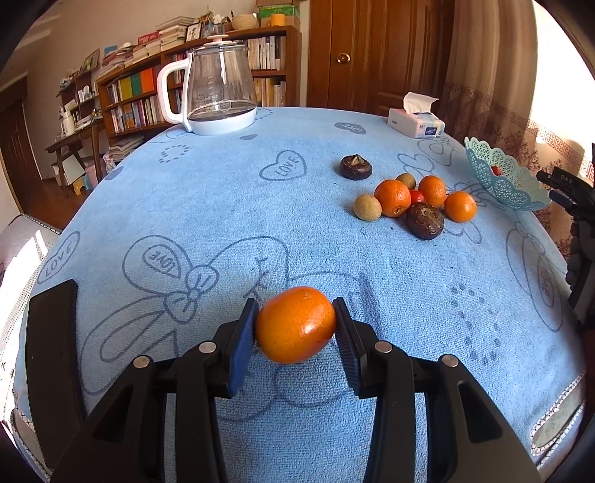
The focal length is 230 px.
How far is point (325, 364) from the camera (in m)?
0.118
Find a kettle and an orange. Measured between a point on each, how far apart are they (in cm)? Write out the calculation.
Kettle: pixel (218, 89), depth ~ 33.5 cm
Orange: pixel (296, 322), depth ~ 9.4 cm
Gap across the image ~ 35.1 cm
Depth gap = 33.5 - 9.4 = 24.1 cm
Straight-line distance = sqrt(gap across the image**2 + depth gap**2) = sqrt(35.1**2 + 24.1**2) = 42.6 cm
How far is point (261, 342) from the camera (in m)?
0.096
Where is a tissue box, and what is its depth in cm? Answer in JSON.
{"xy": [424, 125], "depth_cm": 40.0}
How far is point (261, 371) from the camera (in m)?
0.114
